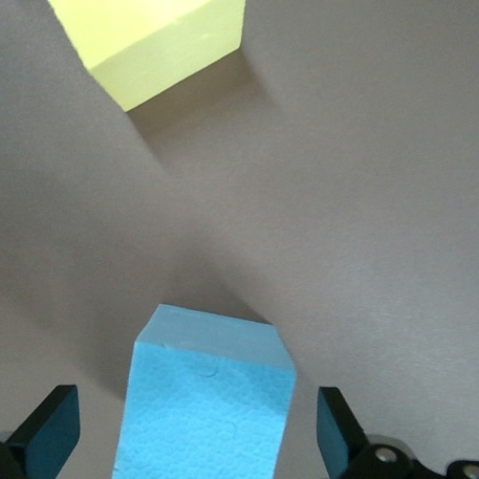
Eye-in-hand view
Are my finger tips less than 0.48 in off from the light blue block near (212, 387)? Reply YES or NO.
NO
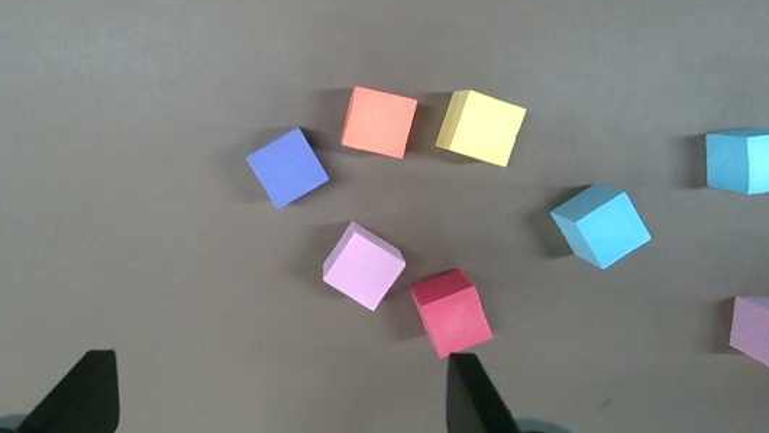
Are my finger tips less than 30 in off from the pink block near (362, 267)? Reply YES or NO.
YES
